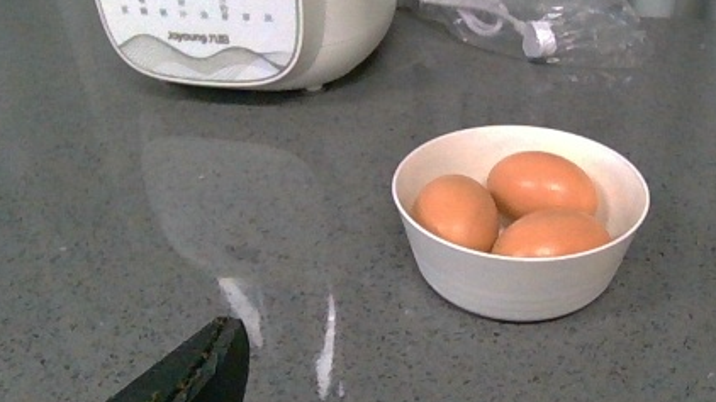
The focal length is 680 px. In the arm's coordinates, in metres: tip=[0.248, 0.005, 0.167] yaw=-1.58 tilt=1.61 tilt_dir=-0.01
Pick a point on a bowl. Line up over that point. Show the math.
Bowl: pixel (523, 270)
Going straight down, the gripper lands: below the image
Gap right in the image ≈ 0.017 m
Gap up in the image ≈ 0.146 m
Image right, in the arm's axes = (cos(yaw), sin(yaw)) = (cos(-1.58), sin(-1.58)) = (-0.009, -1.000)
Image up, in the arm's axes = (-sin(yaw), cos(yaw)) = (1.000, -0.009)
Move = gap right × image right + gap up × image up = 0.017 × (-0.009, -1.000) + 0.146 × (1.000, -0.009) = (0.146, -0.018) m
New position = tip + move = (0.248, 0.005) + (0.146, -0.018) = (0.394, -0.013) m
Length of the move = √(0.146² + (-0.018)²) = 0.147 m
Lined up already (within 0.02 m)? 0.147 ≥ 0.02, so no
